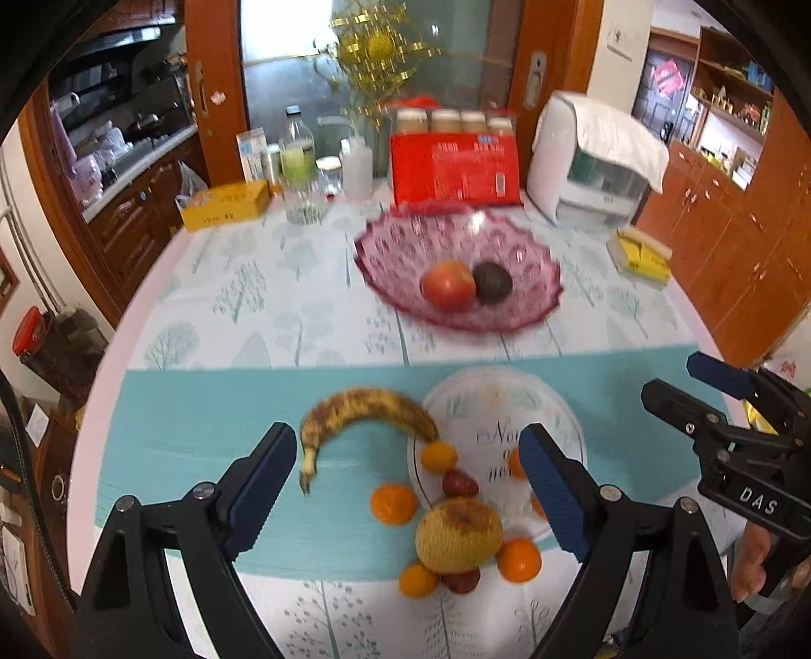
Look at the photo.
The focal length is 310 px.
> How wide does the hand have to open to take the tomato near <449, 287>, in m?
About 0.07 meters
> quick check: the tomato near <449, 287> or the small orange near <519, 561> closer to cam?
The small orange
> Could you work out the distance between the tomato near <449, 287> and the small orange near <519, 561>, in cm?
About 30 centimeters
